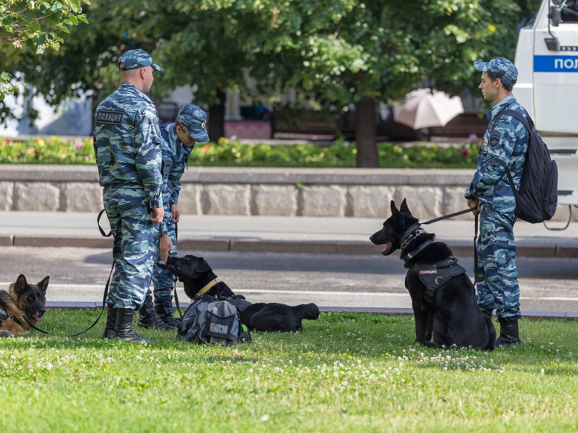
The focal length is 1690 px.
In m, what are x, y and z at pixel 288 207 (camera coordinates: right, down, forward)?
(-0.01, -0.16, 28.86)

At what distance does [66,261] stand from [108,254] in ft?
4.08

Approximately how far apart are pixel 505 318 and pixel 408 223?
1.01 metres

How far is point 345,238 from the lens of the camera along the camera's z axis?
24.6 m

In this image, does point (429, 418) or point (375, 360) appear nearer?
point (429, 418)

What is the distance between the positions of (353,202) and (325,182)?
1.99ft

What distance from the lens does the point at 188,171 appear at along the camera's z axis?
27.7 metres

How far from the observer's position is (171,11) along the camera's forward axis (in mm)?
32166

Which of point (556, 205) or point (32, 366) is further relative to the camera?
point (556, 205)

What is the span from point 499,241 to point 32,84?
1060 inches

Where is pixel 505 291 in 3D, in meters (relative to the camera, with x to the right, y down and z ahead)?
(1.58, 0.55, 12.34)

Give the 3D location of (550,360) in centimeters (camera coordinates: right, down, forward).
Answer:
(172, 95, 1113)

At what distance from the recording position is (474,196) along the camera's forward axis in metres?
12.5

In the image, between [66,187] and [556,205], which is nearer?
[556,205]

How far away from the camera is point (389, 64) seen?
2901cm

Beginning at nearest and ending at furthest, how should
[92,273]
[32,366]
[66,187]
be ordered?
[32,366], [92,273], [66,187]

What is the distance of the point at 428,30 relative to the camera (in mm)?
29880

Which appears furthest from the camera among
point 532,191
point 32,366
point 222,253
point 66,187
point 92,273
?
point 66,187

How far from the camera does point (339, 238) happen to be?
24.5m

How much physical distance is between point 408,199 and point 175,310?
13.3 m

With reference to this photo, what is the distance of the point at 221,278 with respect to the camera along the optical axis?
19519 mm

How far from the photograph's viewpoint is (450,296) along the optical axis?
11.4m

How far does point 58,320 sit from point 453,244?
421 inches
